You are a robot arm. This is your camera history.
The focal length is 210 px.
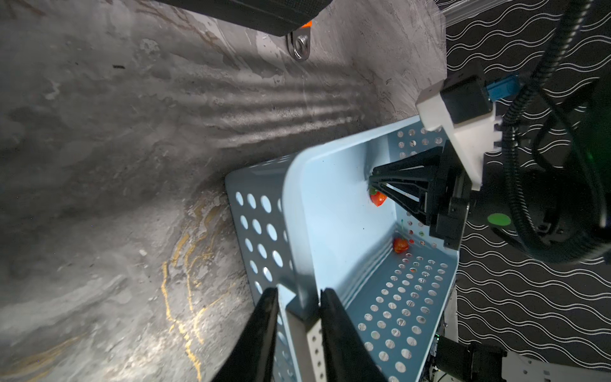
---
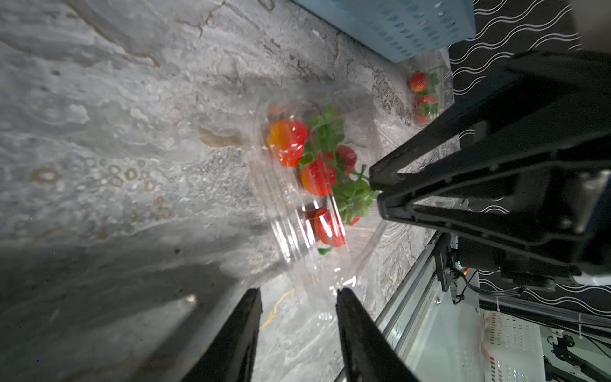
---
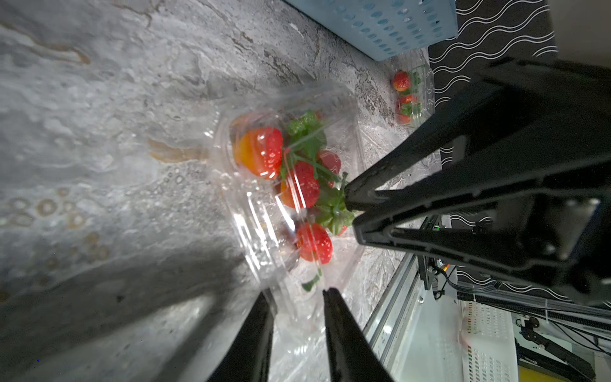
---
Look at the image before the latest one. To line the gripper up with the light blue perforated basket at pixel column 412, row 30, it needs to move 10.3cm right.
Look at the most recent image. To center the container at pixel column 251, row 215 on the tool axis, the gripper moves 2.7cm left and 2.3cm up.
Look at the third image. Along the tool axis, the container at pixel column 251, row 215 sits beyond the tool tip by 3.2cm.
